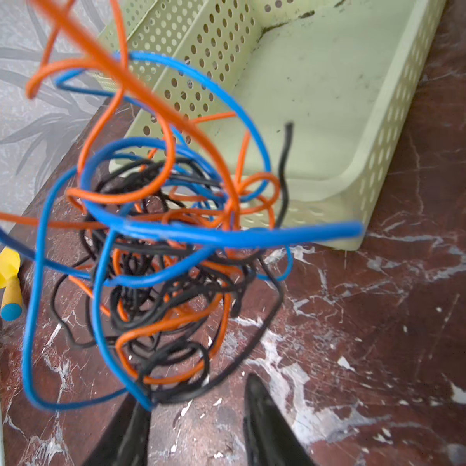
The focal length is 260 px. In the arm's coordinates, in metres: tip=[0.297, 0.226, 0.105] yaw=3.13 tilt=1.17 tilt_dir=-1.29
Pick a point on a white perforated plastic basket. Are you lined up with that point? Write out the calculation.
White perforated plastic basket: at (316, 63)
Going straight down, the gripper lands at: (279, 402)
Offset right in the picture ≈ 0.095 m
Offset up in the picture ≈ 0.271 m
Picture right, in the arm's axes = (cos(yaw), sin(yaw)) = (cos(3.13), sin(3.13)) = (-1.000, 0.012)
Picture up, in the arm's axes = (-sin(yaw), cos(yaw)) = (-0.012, -1.000)
Move = offset right × picture right + offset up × picture up = 0.095 × (-1.000, 0.012) + 0.271 × (-0.012, -1.000) = (-0.098, -0.270) m
Target = tip + move = (0.297, 0.226) + (-0.098, -0.270) = (0.199, -0.044) m
Distance to move = √((-0.098)² + (-0.270)²) = 0.287 m
Lined up (within 0.02 m)? 0.287 ≥ 0.02, so no
